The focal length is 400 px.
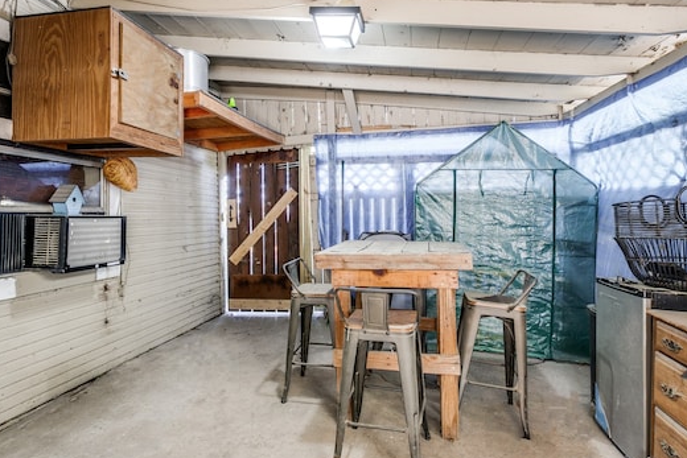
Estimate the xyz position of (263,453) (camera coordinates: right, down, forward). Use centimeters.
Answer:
(-43, 119, 223)

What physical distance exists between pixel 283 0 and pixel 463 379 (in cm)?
261

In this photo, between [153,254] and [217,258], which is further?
[217,258]

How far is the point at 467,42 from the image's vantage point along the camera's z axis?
2.98 metres

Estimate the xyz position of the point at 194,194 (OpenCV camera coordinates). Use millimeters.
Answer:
(-1660, -393, 4519)

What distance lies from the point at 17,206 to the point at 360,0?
2.46 m

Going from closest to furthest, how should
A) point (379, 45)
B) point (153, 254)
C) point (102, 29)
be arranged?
point (102, 29) → point (379, 45) → point (153, 254)

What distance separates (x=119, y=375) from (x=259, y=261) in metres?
2.09

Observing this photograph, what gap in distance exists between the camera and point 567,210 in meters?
3.34

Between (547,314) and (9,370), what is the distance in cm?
384

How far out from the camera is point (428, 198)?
3.56 metres

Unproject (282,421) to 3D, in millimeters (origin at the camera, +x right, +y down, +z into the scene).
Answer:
(-374, 1173, 2539)

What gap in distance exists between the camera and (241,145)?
4.63m

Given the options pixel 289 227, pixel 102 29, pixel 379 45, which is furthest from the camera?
pixel 289 227

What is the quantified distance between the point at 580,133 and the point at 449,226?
152 cm

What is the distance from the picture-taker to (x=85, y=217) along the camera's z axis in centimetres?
266

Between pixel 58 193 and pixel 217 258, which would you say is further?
pixel 217 258

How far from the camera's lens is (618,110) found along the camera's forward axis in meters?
3.06

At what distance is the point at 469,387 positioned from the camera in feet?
9.77

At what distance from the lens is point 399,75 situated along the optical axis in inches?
150

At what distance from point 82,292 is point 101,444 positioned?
1.18 m

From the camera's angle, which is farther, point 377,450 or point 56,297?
point 56,297

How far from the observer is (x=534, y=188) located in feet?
11.0
